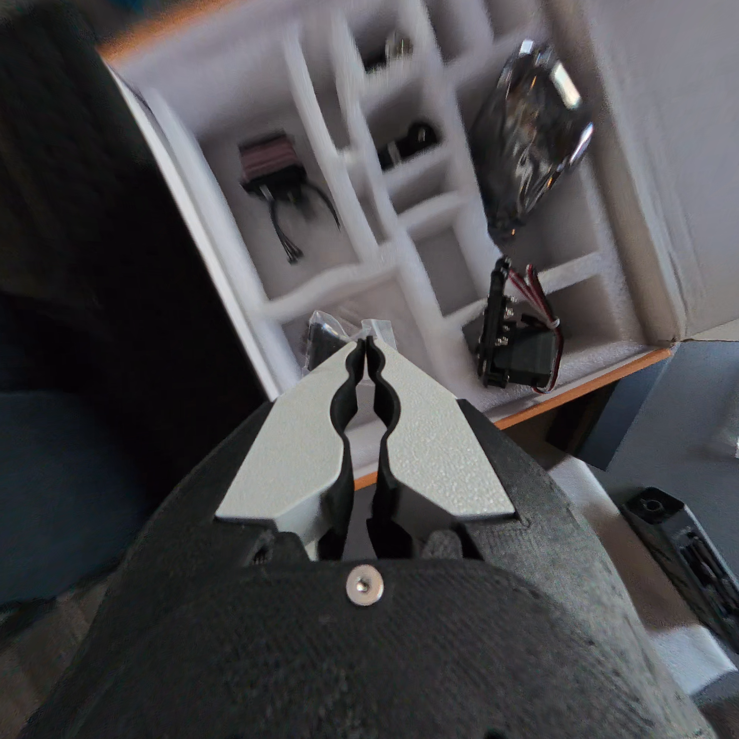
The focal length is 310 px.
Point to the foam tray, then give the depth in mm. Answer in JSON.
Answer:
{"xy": [400, 256], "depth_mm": 232}

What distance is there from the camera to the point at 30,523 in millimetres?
249

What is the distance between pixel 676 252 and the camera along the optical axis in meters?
0.217

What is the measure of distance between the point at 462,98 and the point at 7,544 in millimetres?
475

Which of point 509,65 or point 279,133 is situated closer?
point 509,65

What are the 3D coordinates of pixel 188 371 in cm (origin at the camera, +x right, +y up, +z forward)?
(-17.1, -0.2, 29.4)

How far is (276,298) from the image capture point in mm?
292

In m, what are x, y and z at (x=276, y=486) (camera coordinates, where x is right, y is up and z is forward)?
(-0.021, -0.027, 0.071)

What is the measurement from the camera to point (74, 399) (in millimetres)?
320

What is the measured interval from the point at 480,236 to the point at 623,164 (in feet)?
0.329

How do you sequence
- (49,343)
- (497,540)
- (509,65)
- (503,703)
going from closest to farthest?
(503,703), (497,540), (509,65), (49,343)

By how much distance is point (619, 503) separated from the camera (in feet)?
1.078

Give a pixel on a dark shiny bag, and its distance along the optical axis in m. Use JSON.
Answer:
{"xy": [527, 147], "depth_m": 0.210}

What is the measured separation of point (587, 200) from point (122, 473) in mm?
486

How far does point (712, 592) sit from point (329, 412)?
1.467 ft

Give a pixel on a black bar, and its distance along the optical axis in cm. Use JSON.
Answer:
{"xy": [688, 552], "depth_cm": 29.4}

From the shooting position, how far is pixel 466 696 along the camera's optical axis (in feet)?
0.130

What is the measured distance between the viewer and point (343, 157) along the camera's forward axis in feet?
0.736

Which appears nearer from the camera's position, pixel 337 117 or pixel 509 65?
pixel 509 65

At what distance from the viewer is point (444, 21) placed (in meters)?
0.217
